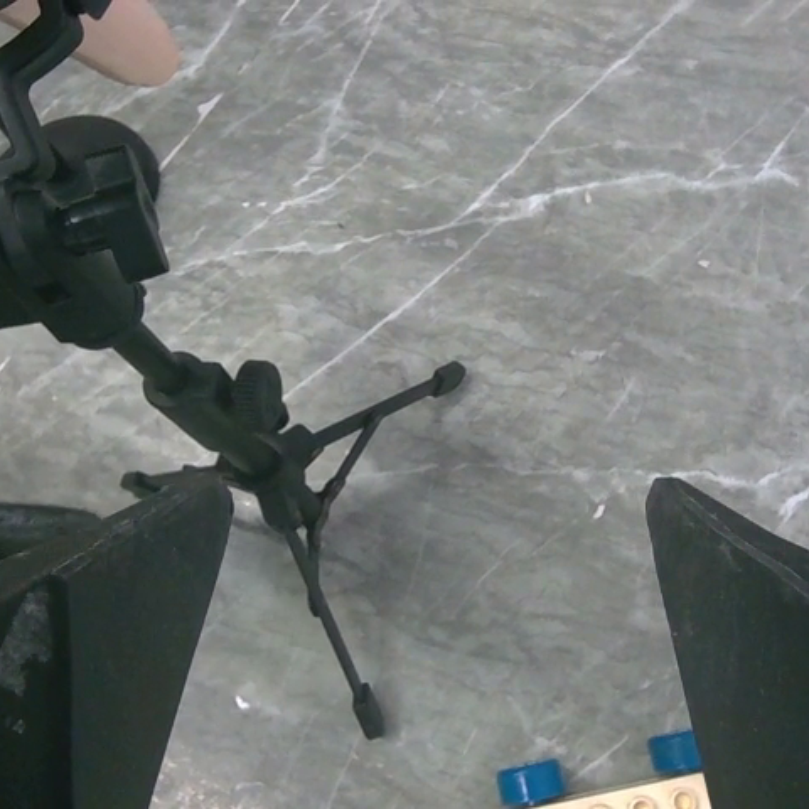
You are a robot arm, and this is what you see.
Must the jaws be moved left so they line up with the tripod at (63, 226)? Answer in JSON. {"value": true}
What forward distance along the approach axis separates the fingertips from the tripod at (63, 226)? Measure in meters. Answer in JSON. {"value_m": 0.043}
